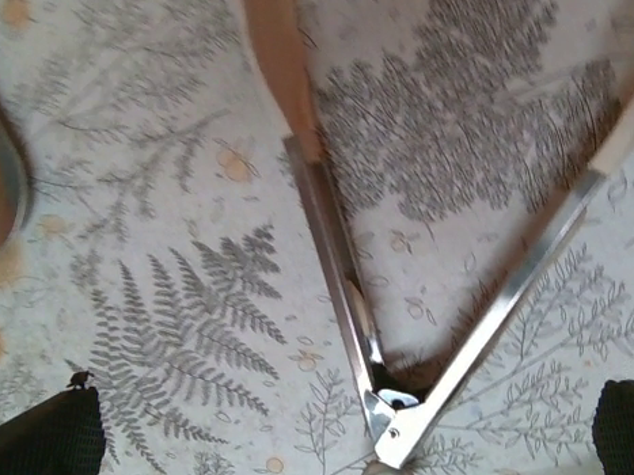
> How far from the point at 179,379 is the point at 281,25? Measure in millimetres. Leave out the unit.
169
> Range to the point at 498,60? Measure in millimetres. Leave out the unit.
191
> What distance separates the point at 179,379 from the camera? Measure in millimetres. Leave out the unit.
260
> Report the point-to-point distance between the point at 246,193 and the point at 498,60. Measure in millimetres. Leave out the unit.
115
